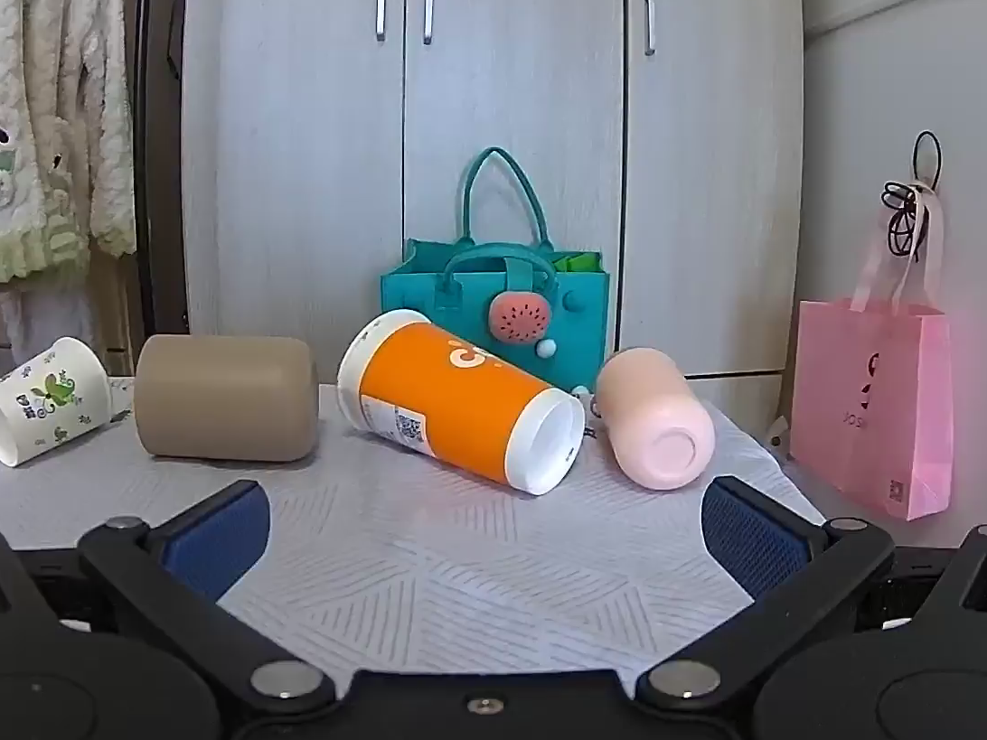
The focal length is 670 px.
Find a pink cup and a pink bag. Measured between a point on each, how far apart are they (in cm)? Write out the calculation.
Pink cup: at (662, 430), depth ≈ 35.8 cm
Pink bag: at (873, 360), depth ≈ 80.8 cm
Difference in the image plane ≈ 43.3 cm
Depth difference = 80.8 - 35.8 = 45.0 cm
Straight-line distance = sqrt(difference in the image plane^2 + depth difference^2) = sqrt(43.3^2 + 45.0^2) = 62.4 cm
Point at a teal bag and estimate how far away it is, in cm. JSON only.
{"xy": [452, 284], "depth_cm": 84.1}
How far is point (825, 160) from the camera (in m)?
1.05
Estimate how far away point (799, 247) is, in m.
1.14
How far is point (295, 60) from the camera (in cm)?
93.5
